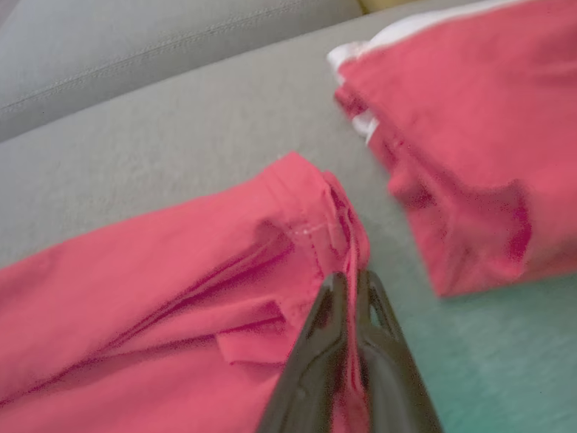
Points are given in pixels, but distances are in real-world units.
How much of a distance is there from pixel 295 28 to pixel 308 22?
0.057 ft

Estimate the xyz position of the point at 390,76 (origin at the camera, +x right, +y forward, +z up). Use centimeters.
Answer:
(4.3, 15.4, 5.9)

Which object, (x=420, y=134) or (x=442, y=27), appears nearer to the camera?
(x=420, y=134)

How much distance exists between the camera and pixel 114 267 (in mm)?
159

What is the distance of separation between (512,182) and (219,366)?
0.110 metres

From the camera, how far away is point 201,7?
0.468 metres

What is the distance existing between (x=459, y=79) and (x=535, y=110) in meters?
0.031

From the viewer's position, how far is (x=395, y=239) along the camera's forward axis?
0.475ft

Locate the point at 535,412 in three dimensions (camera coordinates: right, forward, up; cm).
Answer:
(7.5, 9.5, -6.0)

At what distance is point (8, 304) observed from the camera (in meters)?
0.167

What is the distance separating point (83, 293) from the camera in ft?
0.512

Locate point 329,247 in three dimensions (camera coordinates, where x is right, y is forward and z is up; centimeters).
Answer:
(1.4, 12.4, -1.1)

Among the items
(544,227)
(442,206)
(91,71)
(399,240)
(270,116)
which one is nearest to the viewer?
(544,227)

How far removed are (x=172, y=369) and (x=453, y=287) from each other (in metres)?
0.102

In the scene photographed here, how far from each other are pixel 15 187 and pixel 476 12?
28.0 centimetres

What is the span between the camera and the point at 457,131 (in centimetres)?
12.1

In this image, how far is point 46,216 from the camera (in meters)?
0.216

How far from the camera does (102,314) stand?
0.144m

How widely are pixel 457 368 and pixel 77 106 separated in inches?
20.22

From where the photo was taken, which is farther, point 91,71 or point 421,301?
point 91,71

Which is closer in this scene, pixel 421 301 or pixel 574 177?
pixel 574 177

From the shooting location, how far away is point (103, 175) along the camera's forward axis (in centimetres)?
22.7

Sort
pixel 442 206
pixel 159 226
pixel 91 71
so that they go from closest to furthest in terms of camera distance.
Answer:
1. pixel 442 206
2. pixel 159 226
3. pixel 91 71
